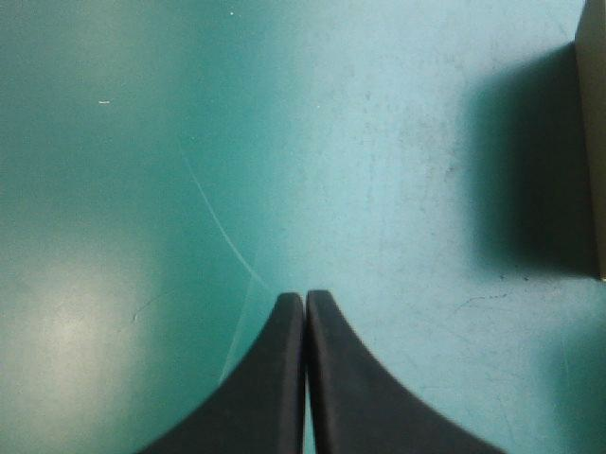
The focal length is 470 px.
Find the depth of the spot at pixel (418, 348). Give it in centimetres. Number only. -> 31.0
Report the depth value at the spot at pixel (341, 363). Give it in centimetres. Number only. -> 8.2
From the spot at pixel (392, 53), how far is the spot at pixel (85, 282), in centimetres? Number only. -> 26.1
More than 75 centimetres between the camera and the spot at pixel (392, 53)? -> no
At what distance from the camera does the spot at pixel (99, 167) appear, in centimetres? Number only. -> 30.6
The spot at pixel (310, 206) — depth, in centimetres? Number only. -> 31.8
